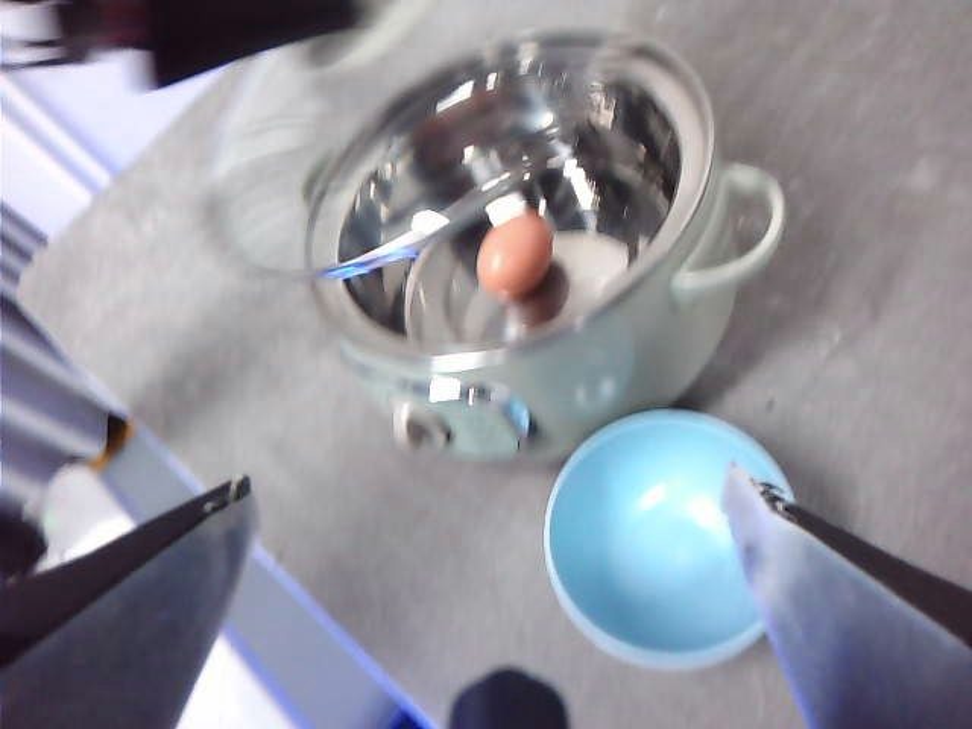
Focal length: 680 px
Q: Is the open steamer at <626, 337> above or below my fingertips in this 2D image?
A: above
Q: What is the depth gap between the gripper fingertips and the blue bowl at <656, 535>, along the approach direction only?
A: 201 mm
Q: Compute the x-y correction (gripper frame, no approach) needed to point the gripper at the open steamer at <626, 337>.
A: right by 63 mm; down by 36 mm
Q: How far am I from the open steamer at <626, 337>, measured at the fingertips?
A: 211 mm
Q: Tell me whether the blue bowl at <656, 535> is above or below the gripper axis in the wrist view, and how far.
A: down by 152 mm
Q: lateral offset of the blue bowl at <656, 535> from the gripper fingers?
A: right by 88 mm
